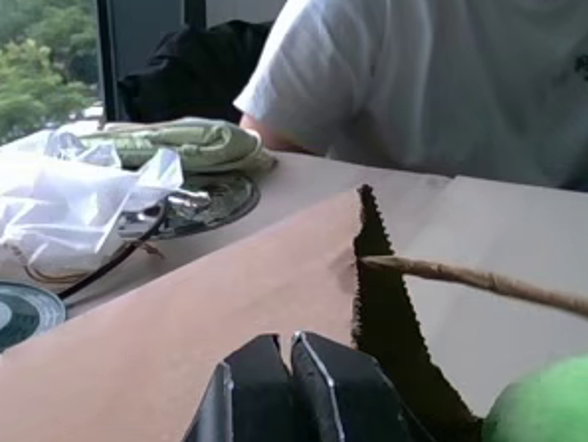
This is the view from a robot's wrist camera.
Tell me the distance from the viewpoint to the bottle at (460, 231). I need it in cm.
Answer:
I can't spot any bottle.
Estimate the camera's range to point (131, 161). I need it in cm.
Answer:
67.5 cm.
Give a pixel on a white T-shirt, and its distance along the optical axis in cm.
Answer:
(482, 10), 84.8 cm
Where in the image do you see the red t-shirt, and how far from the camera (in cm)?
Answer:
There isn't a red t-shirt in this view.
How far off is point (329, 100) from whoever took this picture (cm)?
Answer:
85.8 cm.
